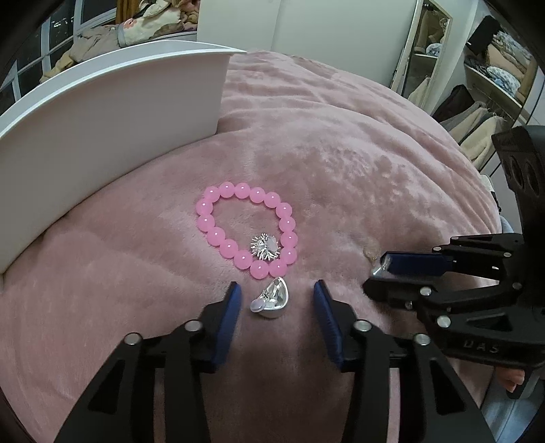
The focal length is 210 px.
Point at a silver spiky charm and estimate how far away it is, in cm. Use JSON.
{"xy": [264, 248], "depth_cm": 13.6}
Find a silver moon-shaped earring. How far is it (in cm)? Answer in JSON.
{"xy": [271, 302], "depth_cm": 11.5}
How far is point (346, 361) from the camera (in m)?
0.061
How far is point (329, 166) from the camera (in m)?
0.177
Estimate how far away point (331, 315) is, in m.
0.086
